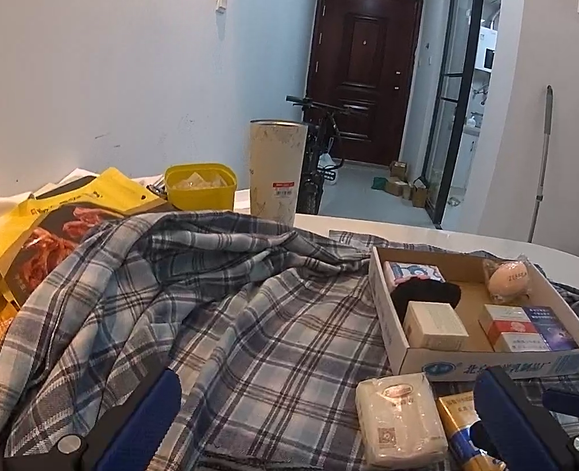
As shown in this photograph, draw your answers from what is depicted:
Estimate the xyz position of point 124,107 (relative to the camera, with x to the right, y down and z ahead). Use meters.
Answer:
(-0.413, -0.320, 0.767)

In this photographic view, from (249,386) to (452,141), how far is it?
2.624 metres

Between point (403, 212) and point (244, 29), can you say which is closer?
point (244, 29)

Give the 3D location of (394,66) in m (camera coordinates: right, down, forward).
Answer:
(1.179, -2.009, 3.691)

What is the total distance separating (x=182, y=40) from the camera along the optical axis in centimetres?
96.6

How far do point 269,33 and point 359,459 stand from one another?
2.223 m

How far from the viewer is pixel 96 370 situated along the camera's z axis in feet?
0.724

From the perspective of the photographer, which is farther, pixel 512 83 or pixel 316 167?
pixel 316 167

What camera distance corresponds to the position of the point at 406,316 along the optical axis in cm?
29.9

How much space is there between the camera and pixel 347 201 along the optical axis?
2.984m

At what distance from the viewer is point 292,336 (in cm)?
33.1

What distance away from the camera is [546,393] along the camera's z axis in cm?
20.3

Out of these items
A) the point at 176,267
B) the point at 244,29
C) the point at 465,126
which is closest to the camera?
the point at 176,267

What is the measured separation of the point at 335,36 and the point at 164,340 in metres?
4.200

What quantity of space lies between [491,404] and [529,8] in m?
1.817

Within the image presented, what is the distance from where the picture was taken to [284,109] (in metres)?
2.917

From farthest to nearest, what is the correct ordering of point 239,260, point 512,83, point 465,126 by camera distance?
point 465,126 > point 512,83 > point 239,260

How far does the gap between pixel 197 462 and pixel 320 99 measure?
166.42 inches

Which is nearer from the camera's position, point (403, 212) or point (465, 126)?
point (465, 126)

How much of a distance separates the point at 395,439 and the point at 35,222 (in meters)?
0.384

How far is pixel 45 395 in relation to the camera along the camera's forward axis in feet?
0.545

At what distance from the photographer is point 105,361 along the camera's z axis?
23.3cm

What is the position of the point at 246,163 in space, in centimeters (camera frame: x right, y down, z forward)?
(-25.0, -41.4, 200.2)
